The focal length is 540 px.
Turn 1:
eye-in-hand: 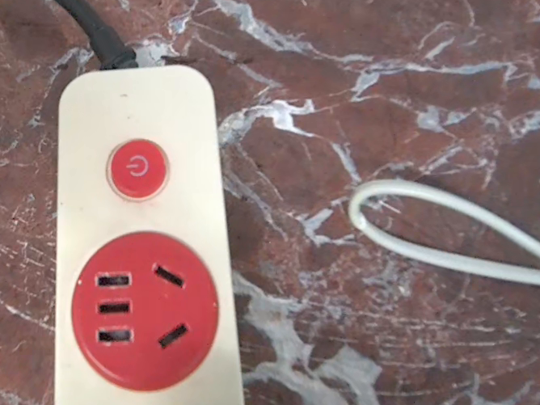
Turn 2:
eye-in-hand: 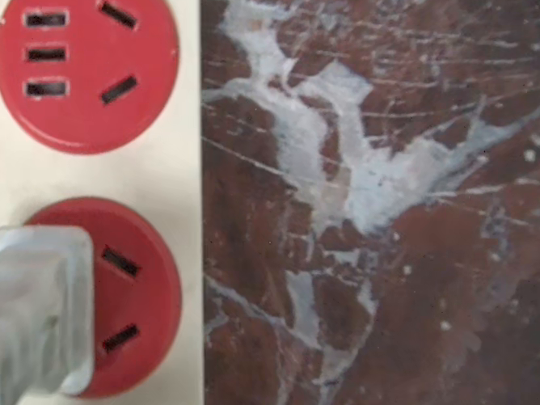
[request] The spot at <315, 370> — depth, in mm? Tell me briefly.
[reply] Somewhere near 143 mm.
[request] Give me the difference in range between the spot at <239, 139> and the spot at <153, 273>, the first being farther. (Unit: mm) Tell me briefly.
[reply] Around 34 mm, I think.
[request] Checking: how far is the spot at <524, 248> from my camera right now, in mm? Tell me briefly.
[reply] 150 mm or so.
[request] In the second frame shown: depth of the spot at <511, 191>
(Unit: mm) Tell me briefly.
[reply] 149 mm.
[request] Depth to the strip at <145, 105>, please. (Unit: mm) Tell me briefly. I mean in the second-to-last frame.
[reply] Approximately 154 mm.
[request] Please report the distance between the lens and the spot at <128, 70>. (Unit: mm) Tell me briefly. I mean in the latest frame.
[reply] 102 mm from the camera.
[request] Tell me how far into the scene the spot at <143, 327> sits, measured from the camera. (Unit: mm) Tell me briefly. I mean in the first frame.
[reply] Depth: 136 mm.
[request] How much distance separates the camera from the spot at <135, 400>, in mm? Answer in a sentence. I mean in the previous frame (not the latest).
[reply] That's 132 mm.
